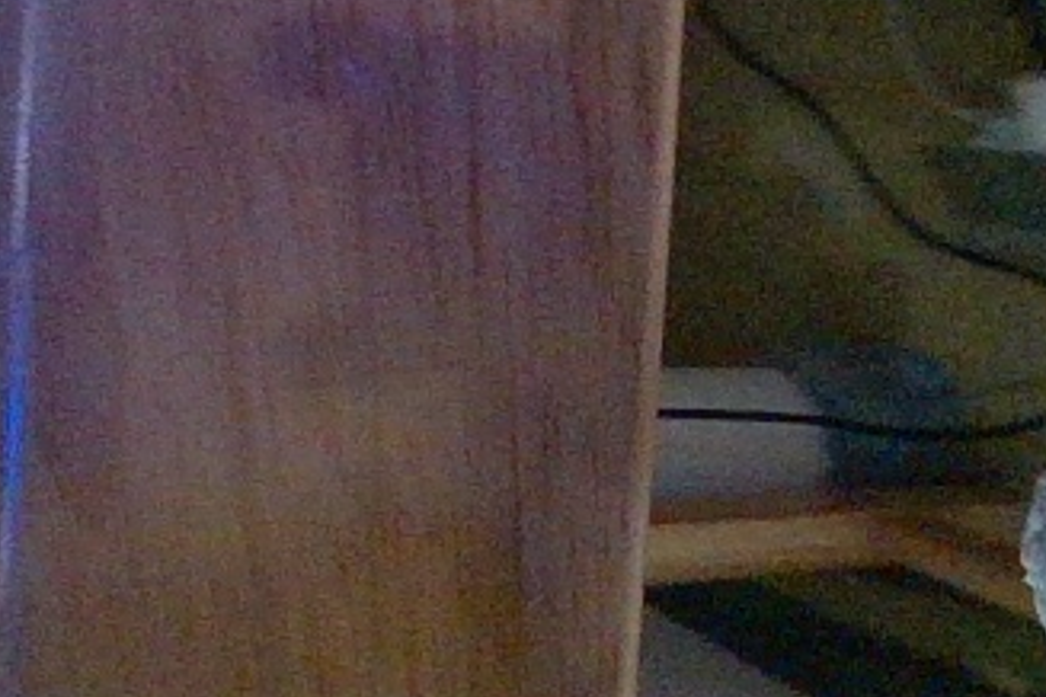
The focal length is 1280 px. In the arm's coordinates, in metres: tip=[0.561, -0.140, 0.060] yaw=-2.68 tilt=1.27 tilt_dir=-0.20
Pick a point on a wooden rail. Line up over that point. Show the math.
Wooden rail: at (347, 254)
Spot straight below the gripper: right of the picture
Offset right in the picture ≈ 0.024 m, after correcting for the viewing angle (in raw pixels, the point is left of the landing spot)
Offset up in the picture ≈ 0.017 m
Picture right, in the arm's axes = (cos(yaw), sin(yaw)) = (cos(-2.68), sin(-2.68)) = (-0.895, -0.445)
Picture up, in the arm's axes = (-sin(yaw), cos(yaw)) = (0.445, -0.895)
Move = offset right × picture right + offset up × picture up = 0.024 × (-0.895, -0.445) + 0.017 × (0.445, -0.895) = (-0.014, -0.026) m
Goal = tip + move = (0.561, -0.140) + (-0.014, -0.026) = (0.547, -0.166) m
Distance to move = √((-0.014)² + (-0.026)²) = 0.030 m
Lined up already (within 0.02 m)? 0.030 ≥ 0.02, so no
